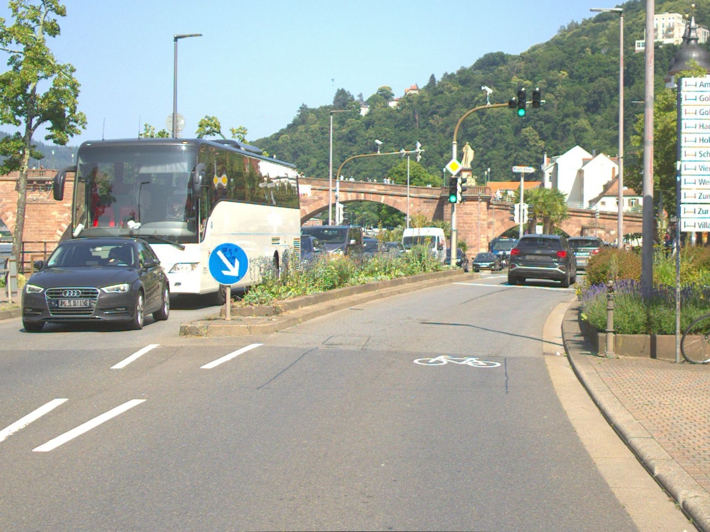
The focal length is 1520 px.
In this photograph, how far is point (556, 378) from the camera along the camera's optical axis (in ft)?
51.4

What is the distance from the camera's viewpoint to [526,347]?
1978 centimetres

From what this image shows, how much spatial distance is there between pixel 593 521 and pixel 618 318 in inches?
413

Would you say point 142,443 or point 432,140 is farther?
point 432,140

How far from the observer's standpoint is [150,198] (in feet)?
102

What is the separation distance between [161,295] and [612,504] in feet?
52.9

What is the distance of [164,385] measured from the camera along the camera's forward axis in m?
14.6

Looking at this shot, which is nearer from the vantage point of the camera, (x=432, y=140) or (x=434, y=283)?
(x=434, y=283)

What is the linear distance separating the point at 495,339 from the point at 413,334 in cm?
115

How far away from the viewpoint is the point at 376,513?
827cm

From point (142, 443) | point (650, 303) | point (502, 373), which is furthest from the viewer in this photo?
point (650, 303)

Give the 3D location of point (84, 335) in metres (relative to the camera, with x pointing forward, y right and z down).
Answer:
(21.42, -3.81, 0.97)

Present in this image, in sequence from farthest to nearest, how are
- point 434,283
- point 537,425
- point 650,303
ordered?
1. point 434,283
2. point 650,303
3. point 537,425

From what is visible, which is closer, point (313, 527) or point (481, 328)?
point (313, 527)

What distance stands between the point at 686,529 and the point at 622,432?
3.74 metres

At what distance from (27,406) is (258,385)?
2531mm

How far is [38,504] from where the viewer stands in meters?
8.42

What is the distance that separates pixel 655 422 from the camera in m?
11.8

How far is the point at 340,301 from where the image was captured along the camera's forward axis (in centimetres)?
2750

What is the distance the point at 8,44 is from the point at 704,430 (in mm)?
27903

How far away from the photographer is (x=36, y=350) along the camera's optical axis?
18.5m

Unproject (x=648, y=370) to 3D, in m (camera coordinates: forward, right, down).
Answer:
(16.23, 3.13, 1.11)

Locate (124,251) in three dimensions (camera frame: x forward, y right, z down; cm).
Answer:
(2454, -372, -24)
